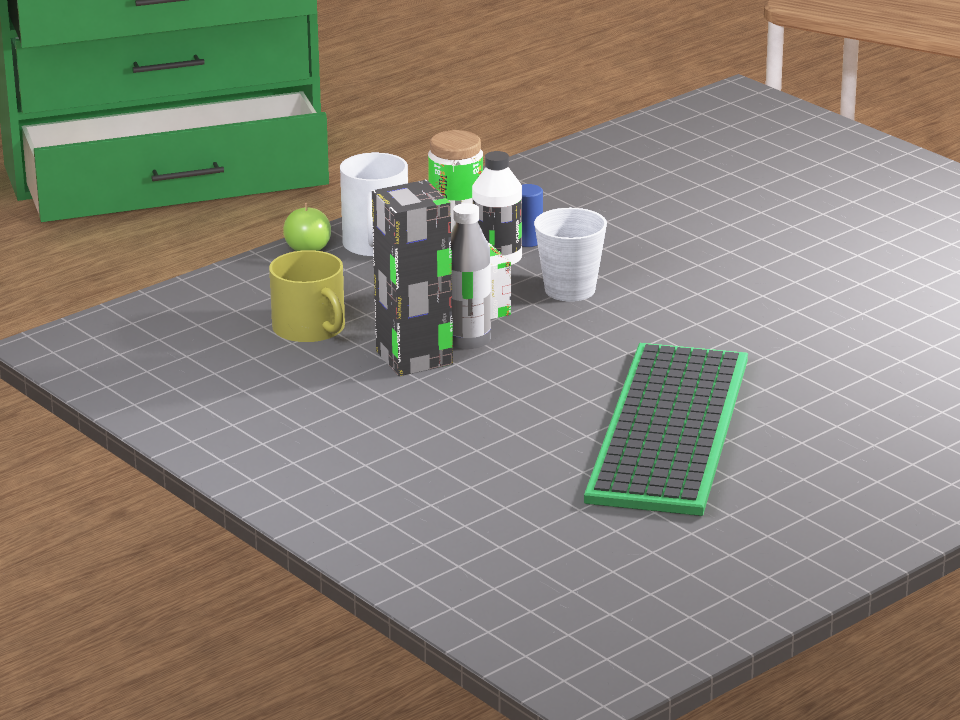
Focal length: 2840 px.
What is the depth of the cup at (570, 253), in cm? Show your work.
Actual span ~ 11.8 cm
Edge pixels: (570, 208), (570, 300)
Span in the image = 300 - 208 = 92 px
Depth = focal length * actual span / span in the image = 2840 * 11.8 / 92 = 364.3 cm
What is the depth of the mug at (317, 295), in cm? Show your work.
Actual span ~ 8.6 cm
Edge pixels: (271, 297), (343, 294)
Span in the image = sqrt((343 - 271)**2 + (297 - 294)**2) = 72 px
Depth = focal length * actual span / span in the image = 2840 * 8.6 / 72 = 339.2 cm
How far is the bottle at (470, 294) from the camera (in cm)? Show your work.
Actual span ~ 17.9 cm
Edge pixels: (469, 203), (472, 348)
Span in the image = sqrt((472 - 469)**2 + (348 - 203)**2) = 145 px
Depth = focal length * actual span / span in the image = 2840 * 17.9 / 145 = 350.6 cm
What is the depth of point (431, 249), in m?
3.27
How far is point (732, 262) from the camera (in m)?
3.59
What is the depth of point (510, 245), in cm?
357.6
